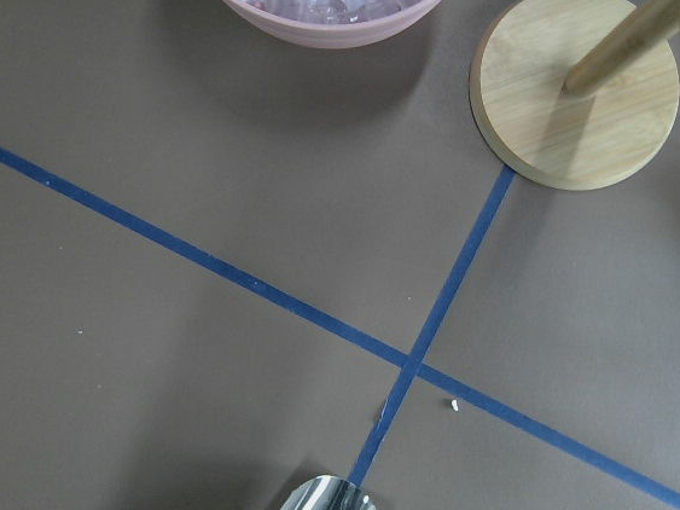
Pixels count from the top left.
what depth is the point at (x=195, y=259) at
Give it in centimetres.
~39.0 centimetres
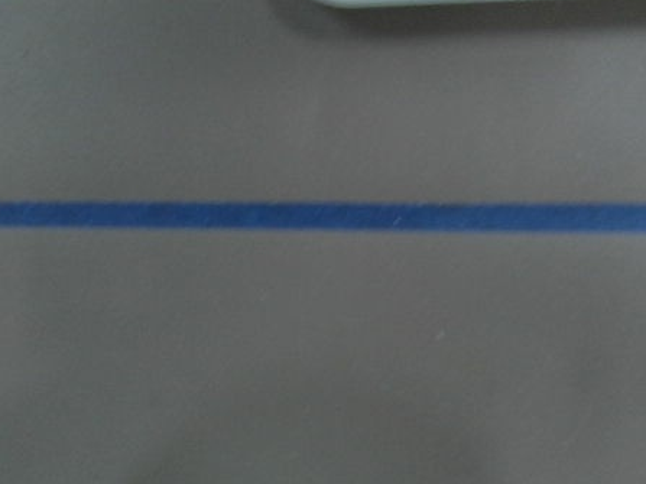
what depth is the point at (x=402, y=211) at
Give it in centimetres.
~23.3 centimetres
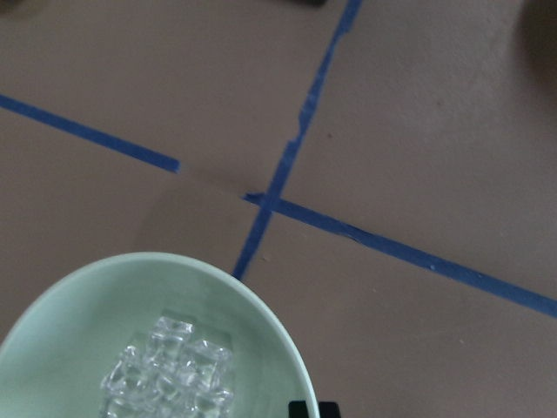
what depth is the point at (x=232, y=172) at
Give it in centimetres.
~28.2 centimetres
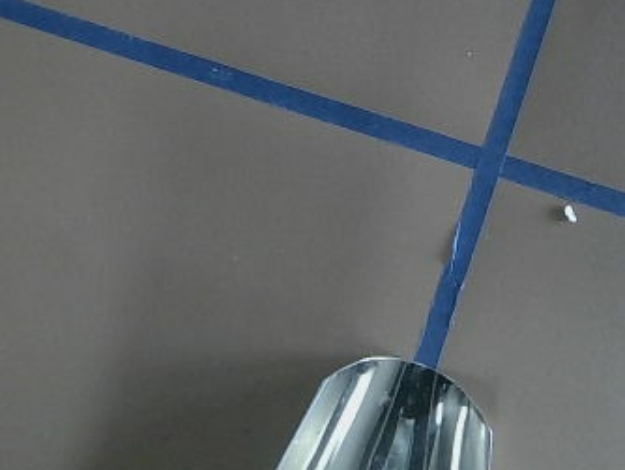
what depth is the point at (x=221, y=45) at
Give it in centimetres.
~36.9 centimetres
